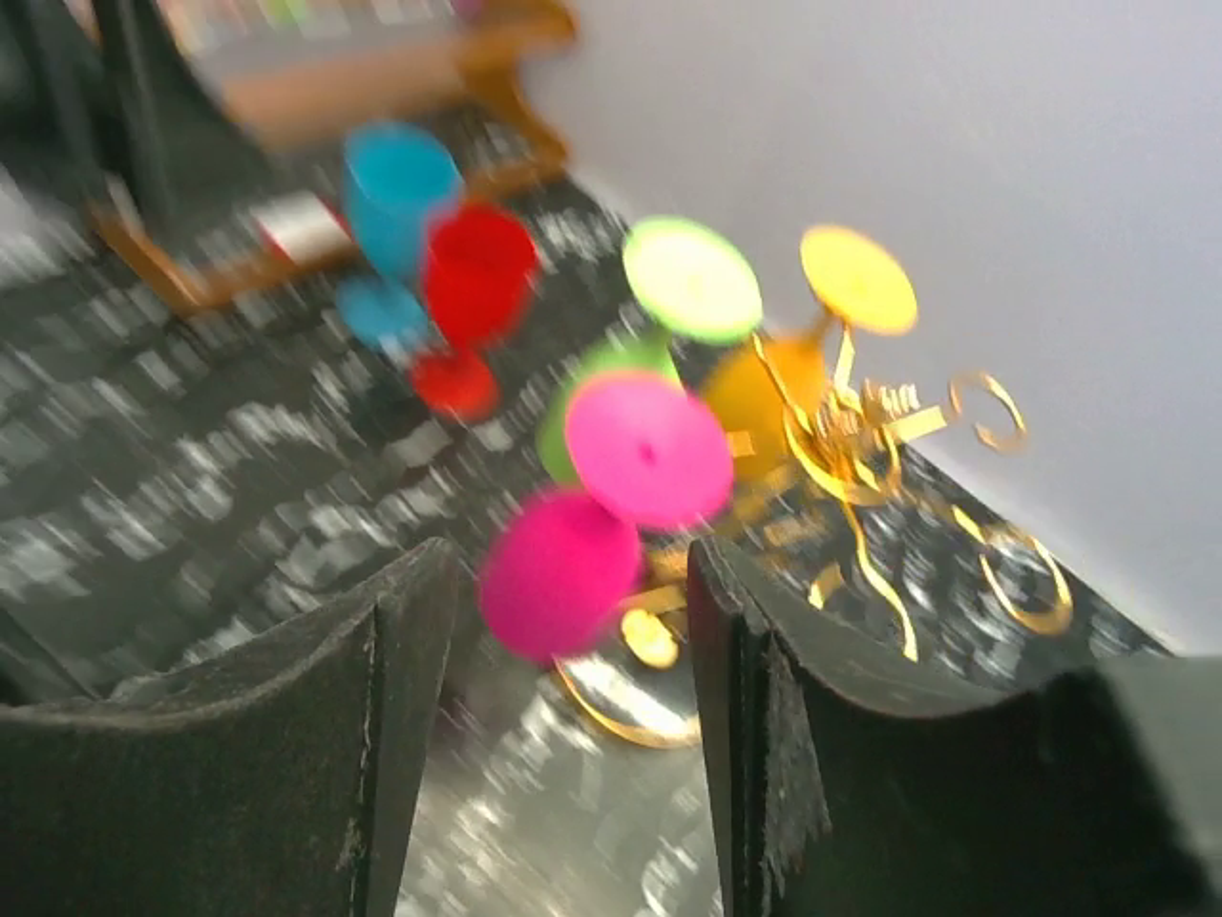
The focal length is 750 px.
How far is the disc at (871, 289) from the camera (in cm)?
43.2
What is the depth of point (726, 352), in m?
0.830
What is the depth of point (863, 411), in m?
0.360
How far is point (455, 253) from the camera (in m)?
0.590
